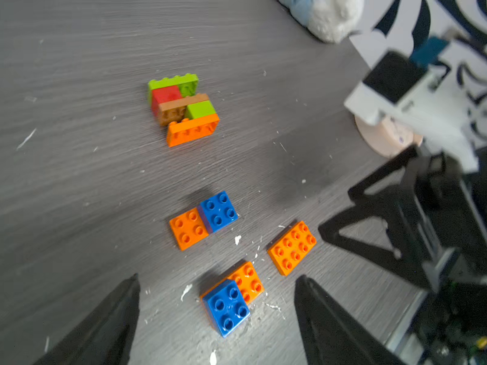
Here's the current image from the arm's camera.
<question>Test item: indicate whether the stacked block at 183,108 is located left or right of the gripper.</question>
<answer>left</answer>
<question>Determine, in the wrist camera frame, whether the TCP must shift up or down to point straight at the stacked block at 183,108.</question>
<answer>up</answer>
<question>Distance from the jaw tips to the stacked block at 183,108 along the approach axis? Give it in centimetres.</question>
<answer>19.7</answer>
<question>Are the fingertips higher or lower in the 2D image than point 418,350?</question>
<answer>higher</answer>
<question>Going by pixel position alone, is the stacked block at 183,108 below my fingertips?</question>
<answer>no</answer>
